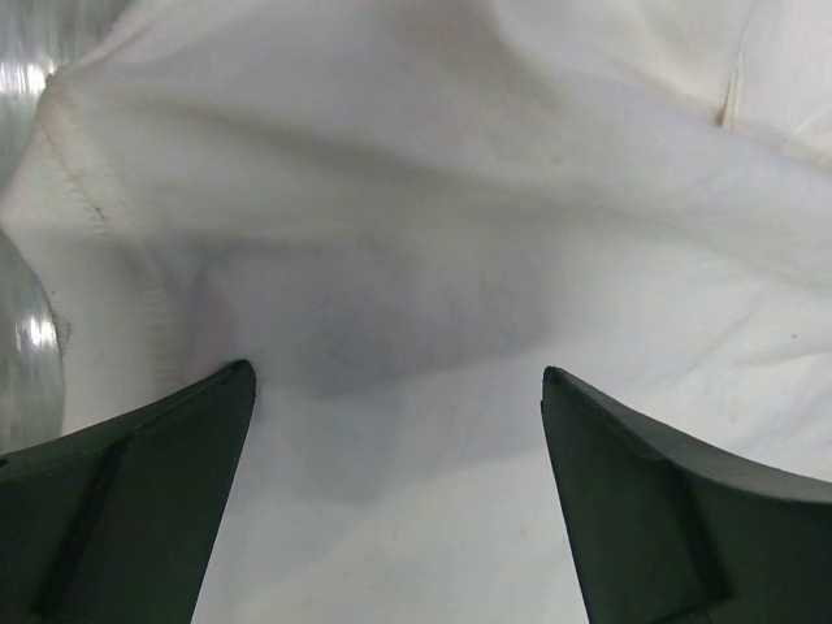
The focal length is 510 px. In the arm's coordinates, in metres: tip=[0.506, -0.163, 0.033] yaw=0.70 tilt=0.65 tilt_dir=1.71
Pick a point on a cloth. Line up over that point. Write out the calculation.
Cloth: pixel (408, 204)
Going straight down, the gripper lands at: (378, 356)
Error right in the picture ≈ 0.010 m
Error up in the picture ≈ 0.048 m
Picture right, in the arm's axes = (cos(yaw), sin(yaw)) = (cos(0.70), sin(0.70)) = (0.765, 0.644)
Picture up, in the arm's axes = (-sin(yaw), cos(yaw)) = (-0.644, 0.765)
Move = error right × picture right + error up × picture up = 0.010 × (0.765, 0.644) + 0.048 × (-0.644, 0.765) = (-0.023, 0.043) m
Target = tip + move = (0.506, -0.163) + (-0.023, 0.043) = (0.483, -0.120) m
Distance to move = √((-0.023)² + 0.043²) = 0.049 m
Lined up before moving (within 0.02 m)? 0.049 ≥ 0.02, so no
